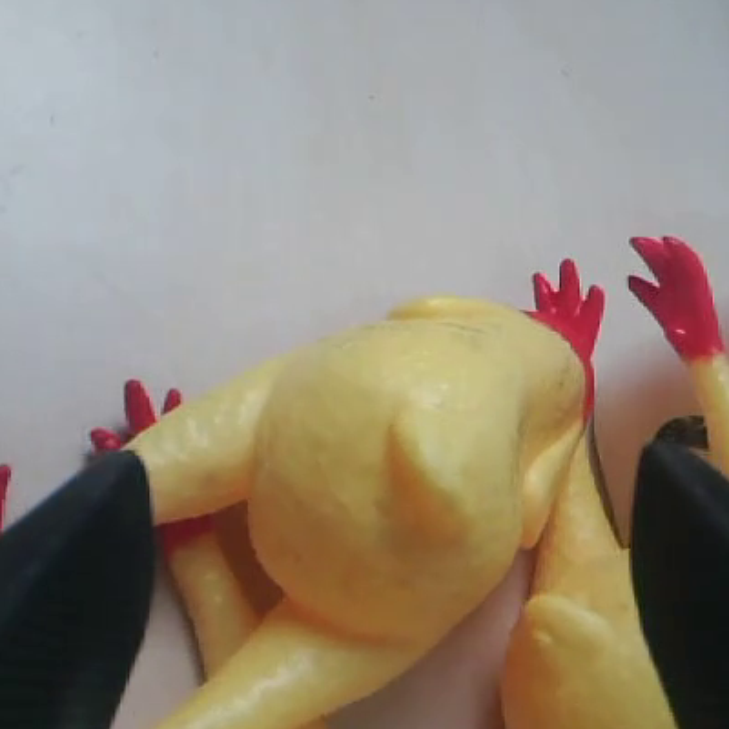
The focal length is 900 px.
The forward distance from the fingertips along the tool axis to the short rubber chicken at (394, 454) is 67 mm.
